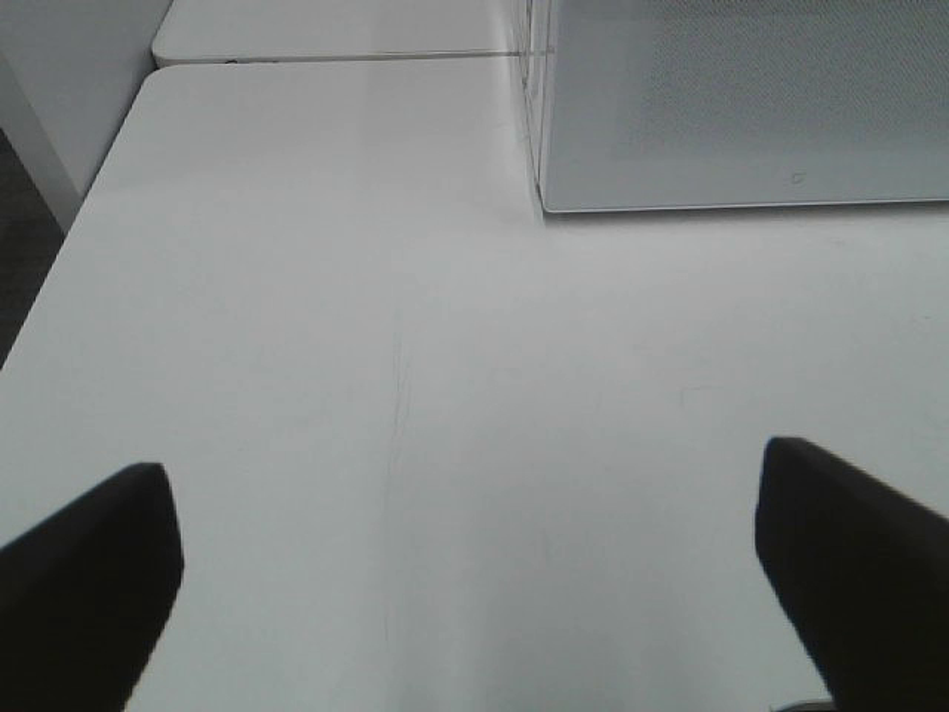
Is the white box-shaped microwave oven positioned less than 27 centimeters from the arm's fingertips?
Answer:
nope
